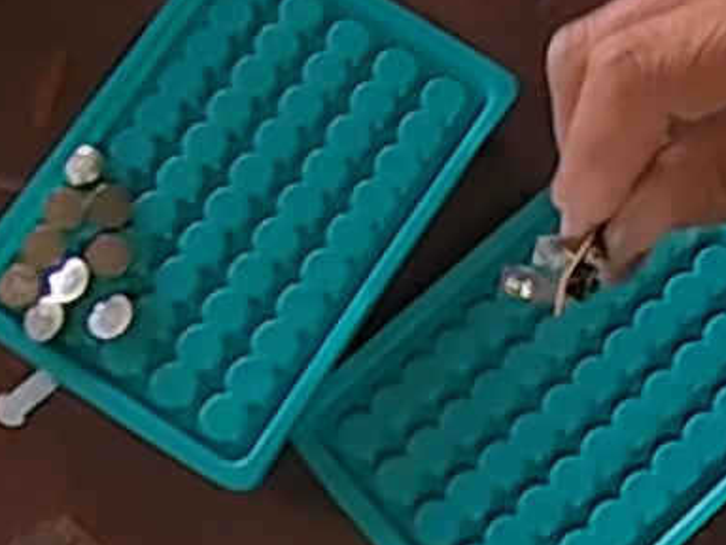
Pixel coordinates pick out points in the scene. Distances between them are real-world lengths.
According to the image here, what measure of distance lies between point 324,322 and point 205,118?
0.216 feet

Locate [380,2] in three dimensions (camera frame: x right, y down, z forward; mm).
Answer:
(5, -75, 354)

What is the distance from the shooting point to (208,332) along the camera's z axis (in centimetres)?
34.2

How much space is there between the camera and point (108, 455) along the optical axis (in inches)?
13.98

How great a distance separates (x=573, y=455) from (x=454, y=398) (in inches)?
1.41

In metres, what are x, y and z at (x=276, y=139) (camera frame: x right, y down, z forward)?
(-0.023, -0.037, 0.352)

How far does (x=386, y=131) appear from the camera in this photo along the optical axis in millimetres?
350

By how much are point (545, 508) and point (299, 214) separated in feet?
0.337

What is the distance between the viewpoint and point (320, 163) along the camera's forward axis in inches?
13.75

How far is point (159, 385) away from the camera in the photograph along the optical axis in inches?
13.34

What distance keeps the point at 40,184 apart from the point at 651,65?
183 mm

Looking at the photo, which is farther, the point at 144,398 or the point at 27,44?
the point at 27,44

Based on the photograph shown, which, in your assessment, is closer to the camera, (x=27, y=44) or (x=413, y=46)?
(x=413, y=46)

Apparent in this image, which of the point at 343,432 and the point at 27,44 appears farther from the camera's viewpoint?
the point at 27,44

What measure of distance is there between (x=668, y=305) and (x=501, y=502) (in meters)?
0.071

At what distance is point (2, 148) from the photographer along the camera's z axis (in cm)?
38.1

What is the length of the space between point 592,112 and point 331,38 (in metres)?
0.128

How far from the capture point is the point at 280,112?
353mm

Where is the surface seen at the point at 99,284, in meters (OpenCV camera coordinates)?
(-0.068, 0.003, 0.342)

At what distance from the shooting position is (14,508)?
0.355 meters

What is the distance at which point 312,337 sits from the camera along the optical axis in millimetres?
341
